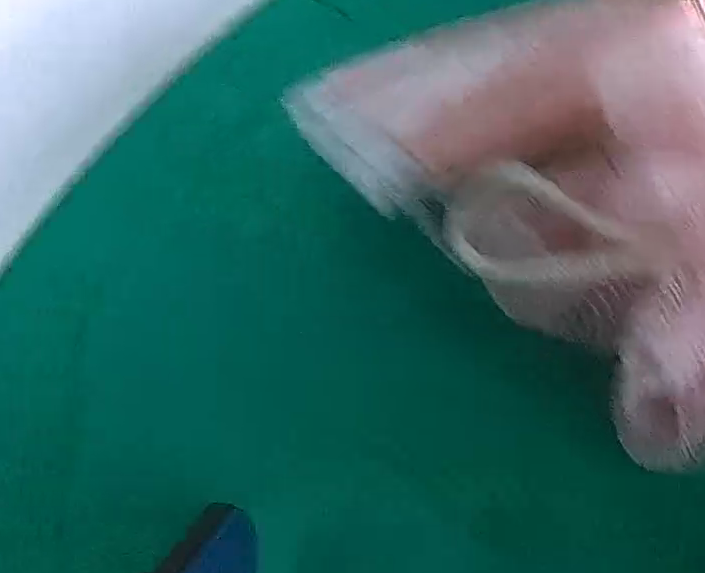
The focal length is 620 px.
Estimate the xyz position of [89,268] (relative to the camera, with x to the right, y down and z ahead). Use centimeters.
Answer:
(-7.1, -0.6, 15.4)

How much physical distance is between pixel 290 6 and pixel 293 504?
19.6 centimetres

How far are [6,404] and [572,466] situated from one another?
133 millimetres

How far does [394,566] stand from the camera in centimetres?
11.2

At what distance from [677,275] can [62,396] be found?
5.33 inches

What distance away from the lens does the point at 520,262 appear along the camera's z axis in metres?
0.121

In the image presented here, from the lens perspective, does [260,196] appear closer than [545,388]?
No

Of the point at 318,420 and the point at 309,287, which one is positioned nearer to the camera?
the point at 318,420

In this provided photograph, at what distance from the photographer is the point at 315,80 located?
203mm

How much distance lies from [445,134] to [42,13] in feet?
0.401

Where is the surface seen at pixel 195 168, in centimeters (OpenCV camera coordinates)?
(-4.7, -3.4, 17.6)

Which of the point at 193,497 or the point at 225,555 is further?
the point at 193,497

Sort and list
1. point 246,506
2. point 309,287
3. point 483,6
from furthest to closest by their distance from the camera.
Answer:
point 483,6
point 309,287
point 246,506

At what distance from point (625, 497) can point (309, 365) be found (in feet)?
0.250

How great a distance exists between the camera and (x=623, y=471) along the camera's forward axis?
0.122 meters

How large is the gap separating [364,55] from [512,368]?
13.2 centimetres

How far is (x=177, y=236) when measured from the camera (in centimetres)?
16.0

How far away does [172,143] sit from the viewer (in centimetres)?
18.3

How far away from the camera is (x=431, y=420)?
0.130 metres

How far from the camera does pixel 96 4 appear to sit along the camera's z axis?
0.170 m

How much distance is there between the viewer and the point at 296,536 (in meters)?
0.115

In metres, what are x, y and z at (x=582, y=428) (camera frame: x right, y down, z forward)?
(0.051, 0.032, 0.129)

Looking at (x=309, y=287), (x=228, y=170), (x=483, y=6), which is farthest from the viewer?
(x=483, y=6)
